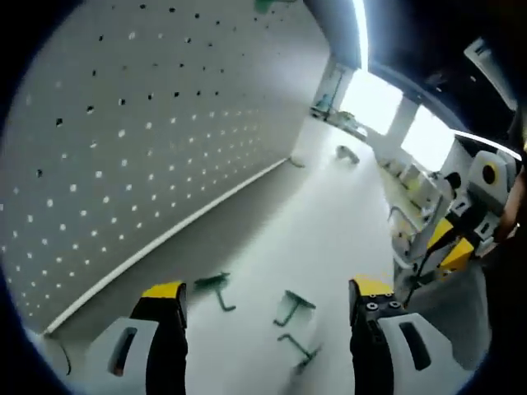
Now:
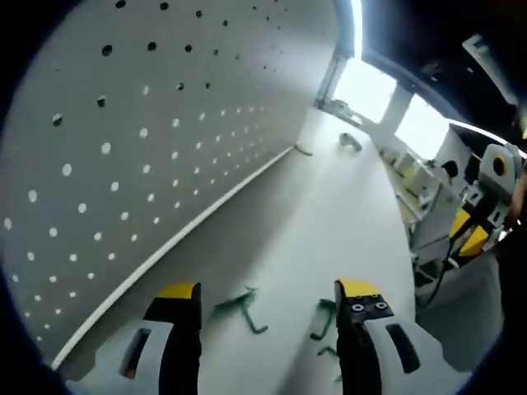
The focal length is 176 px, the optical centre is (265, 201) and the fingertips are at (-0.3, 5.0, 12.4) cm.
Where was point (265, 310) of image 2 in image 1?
[235, 294]
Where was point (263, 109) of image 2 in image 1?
[255, 119]
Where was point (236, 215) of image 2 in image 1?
[222, 218]
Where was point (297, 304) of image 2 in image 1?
[267, 294]
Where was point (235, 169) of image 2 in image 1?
[223, 178]
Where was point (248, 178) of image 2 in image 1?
[235, 188]
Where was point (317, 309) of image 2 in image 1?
[282, 299]
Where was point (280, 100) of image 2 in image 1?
[274, 111]
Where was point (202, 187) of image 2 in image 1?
[190, 193]
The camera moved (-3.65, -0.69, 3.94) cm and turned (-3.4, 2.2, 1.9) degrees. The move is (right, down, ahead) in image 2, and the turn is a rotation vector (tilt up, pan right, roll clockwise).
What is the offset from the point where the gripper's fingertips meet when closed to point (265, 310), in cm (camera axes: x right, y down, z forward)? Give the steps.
Match in image 1: (235, 294)
Lens distortion: too large to triangulate
Depth ≈ 14.5 cm
Right of the camera ≈ -0.1 cm
Down from the camera ≈ 10.5 cm
Offset = (right, down, depth) − fingertips = (-0.1, 10.5, 14.5) − (-0.3, 5.0, 12.4) = (0.2, 5.5, 2.1) cm
If I closed now, would that point be between the fingertips? no
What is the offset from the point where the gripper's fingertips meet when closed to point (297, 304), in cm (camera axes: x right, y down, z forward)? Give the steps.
Match in image 1: (267, 294)
Lens distortion: too large to triangulate
Depth ≈ 15.6 cm
Right of the camera ≈ 3.3 cm
Down from the camera ≈ 10.7 cm
Offset = (right, down, depth) − fingertips = (3.3, 10.7, 15.6) − (-0.3, 5.0, 12.4) = (3.6, 5.7, 3.2) cm
If I closed now, would that point be between the fingertips? no
